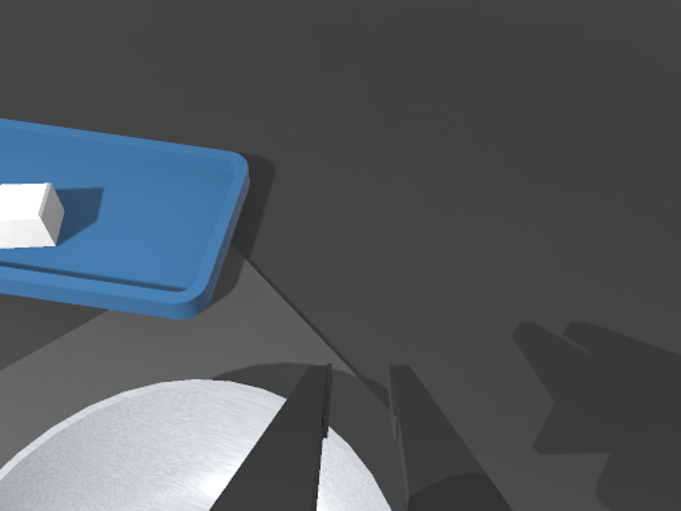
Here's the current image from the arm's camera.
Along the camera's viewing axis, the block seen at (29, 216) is 26.6 cm out.
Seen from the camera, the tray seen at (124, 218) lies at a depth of 30.1 cm.
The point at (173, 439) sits 21.1 cm from the camera.
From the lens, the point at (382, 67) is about 43.1 cm away.
